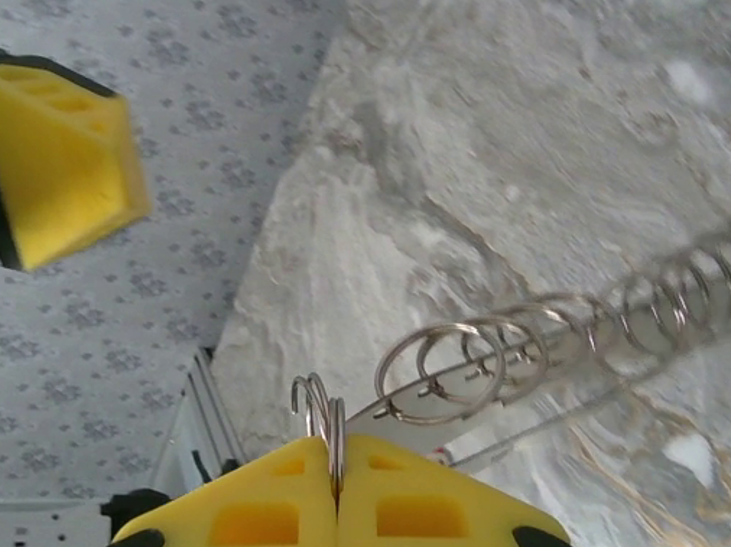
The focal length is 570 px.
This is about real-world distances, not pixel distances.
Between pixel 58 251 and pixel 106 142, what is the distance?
44mm

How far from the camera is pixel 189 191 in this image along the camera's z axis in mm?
697

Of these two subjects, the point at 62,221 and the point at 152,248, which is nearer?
the point at 62,221

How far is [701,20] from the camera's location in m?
0.287

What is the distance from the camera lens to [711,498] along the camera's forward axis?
0.807 feet

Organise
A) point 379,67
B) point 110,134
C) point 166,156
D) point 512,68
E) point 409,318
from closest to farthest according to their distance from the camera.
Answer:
point 110,134
point 512,68
point 409,318
point 379,67
point 166,156

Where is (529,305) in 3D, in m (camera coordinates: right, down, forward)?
(0.093, 0.018, 0.330)

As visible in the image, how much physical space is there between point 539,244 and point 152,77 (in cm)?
49.3

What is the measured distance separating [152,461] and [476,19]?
0.751 metres

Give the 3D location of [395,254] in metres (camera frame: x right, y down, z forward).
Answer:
(0.023, -0.015, 0.459)

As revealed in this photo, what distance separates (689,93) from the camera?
28.5 centimetres

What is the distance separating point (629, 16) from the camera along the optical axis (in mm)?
321

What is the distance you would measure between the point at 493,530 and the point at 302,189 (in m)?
0.576

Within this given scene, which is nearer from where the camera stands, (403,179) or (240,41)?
(403,179)

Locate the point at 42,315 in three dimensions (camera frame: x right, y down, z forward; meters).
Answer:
(-0.400, 0.052, 0.674)

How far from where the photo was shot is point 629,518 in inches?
10.68

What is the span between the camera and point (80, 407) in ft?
2.455

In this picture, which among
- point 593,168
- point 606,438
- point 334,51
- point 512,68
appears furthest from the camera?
point 334,51

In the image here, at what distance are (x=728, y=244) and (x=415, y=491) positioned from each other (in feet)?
0.802

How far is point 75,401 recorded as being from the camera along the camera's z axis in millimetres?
743

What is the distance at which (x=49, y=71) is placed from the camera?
152 mm

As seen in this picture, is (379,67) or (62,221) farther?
(379,67)

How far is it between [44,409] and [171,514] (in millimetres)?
786
